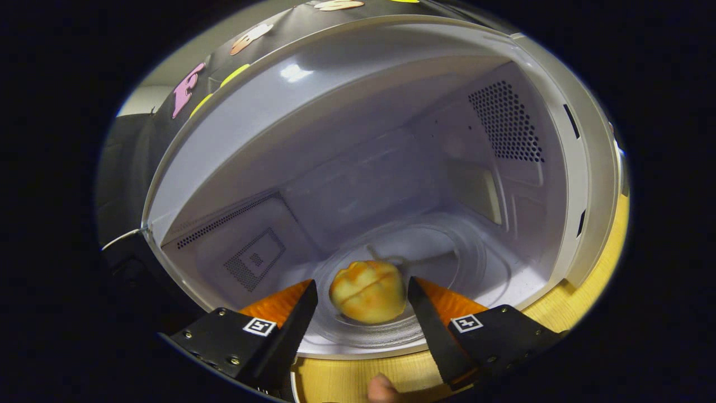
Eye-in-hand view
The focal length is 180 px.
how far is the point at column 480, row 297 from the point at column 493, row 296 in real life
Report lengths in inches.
0.5 inches

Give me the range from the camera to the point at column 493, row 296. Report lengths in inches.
3.9 inches

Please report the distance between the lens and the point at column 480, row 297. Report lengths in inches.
4.3 inches

